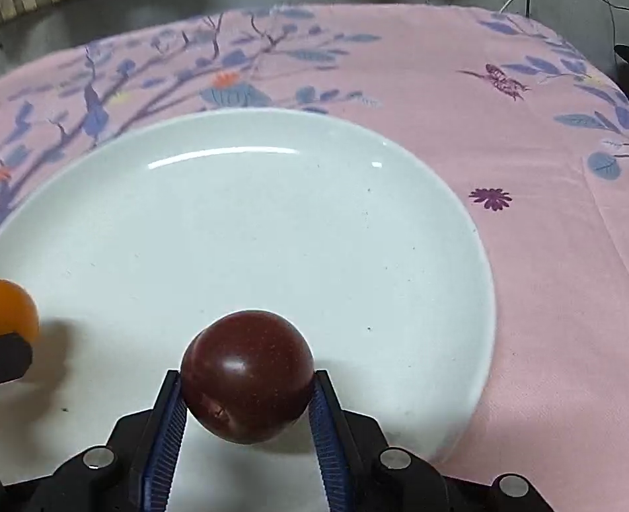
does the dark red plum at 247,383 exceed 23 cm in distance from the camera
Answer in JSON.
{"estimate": false}

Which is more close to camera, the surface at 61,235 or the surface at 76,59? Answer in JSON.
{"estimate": "surface at 61,235"}

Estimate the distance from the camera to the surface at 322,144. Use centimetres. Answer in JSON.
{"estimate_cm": 23.7}

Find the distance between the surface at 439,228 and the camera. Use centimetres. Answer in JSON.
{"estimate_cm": 18.5}

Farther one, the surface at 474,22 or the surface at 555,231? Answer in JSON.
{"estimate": "surface at 474,22"}

